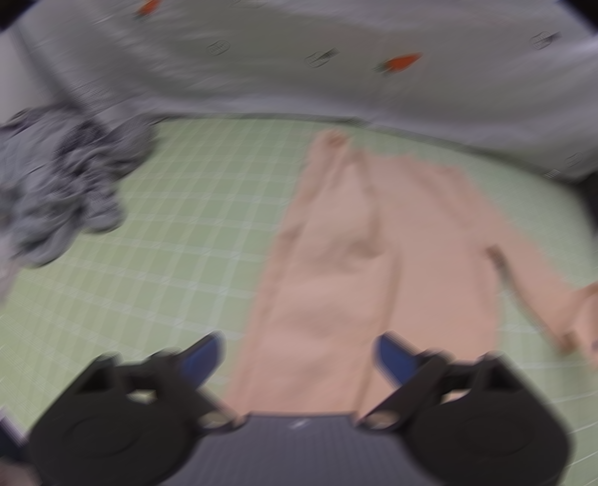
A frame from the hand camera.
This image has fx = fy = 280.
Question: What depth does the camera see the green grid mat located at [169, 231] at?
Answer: In this image, the depth of the green grid mat located at [169, 231] is roughly 346 mm.

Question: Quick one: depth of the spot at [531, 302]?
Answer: The spot at [531, 302] has a depth from the camera of 271 mm.

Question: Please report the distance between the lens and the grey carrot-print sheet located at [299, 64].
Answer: The range from the camera to the grey carrot-print sheet located at [299, 64] is 399 mm.

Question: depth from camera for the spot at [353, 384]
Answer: In camera coordinates, the spot at [353, 384] has a depth of 231 mm.

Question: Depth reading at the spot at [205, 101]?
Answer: In camera coordinates, the spot at [205, 101] has a depth of 499 mm.

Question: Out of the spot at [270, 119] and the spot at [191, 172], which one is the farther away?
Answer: Ranking the spot at [270, 119] and the spot at [191, 172] by depth, the farther comes out as the spot at [270, 119].

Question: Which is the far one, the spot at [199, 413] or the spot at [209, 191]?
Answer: Between the spot at [199, 413] and the spot at [209, 191], the more distant from the lens is the spot at [209, 191].

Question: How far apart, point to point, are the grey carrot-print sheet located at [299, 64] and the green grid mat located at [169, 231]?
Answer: The actual distance between the grey carrot-print sheet located at [299, 64] and the green grid mat located at [169, 231] is close to 368 mm.

